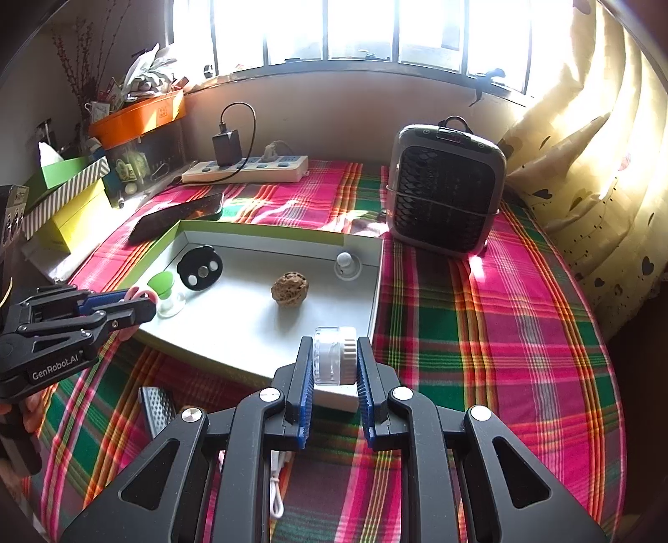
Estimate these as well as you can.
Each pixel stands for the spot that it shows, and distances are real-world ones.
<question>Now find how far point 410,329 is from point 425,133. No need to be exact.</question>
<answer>Somewhere around 18cm.</answer>
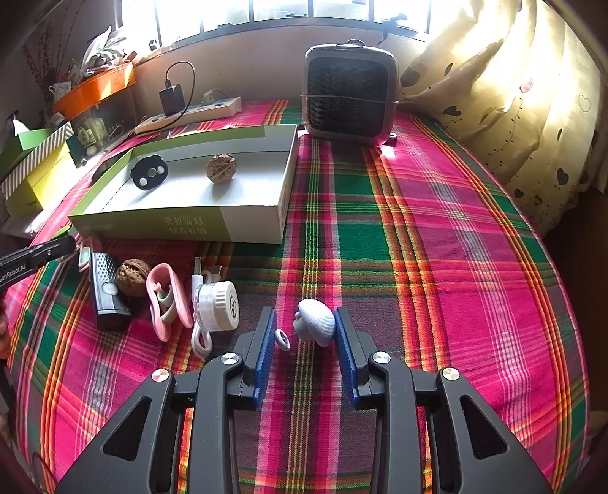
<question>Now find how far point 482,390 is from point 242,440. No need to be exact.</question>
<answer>Somewhere around 14cm.</answer>
